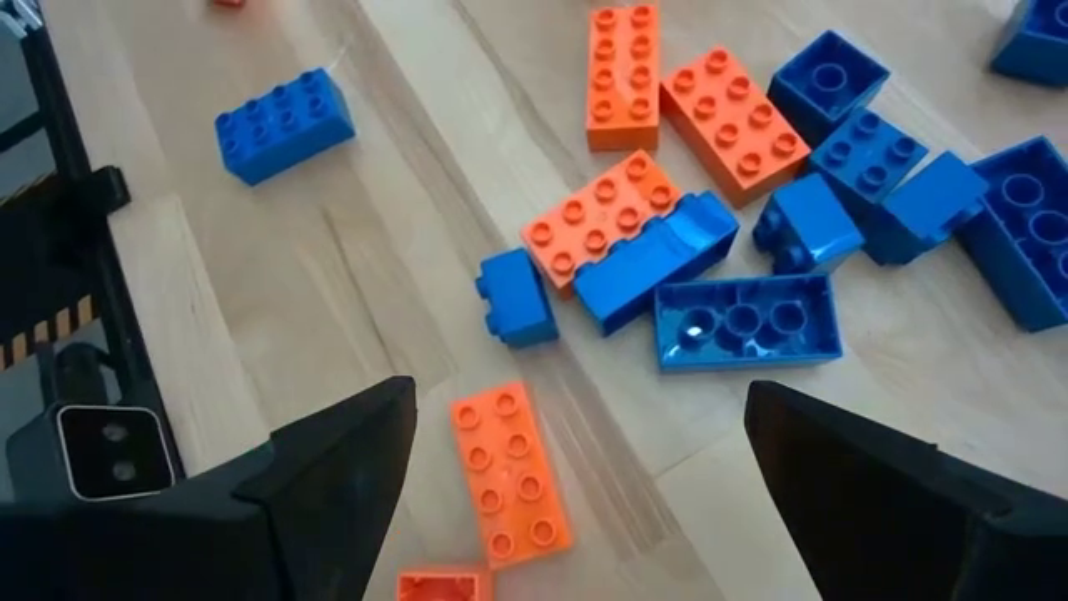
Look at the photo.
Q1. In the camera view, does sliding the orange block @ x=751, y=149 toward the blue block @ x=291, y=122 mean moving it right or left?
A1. left

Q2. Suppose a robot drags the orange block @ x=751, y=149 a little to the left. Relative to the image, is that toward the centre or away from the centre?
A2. toward the centre

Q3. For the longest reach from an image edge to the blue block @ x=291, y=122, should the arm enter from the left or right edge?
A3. right

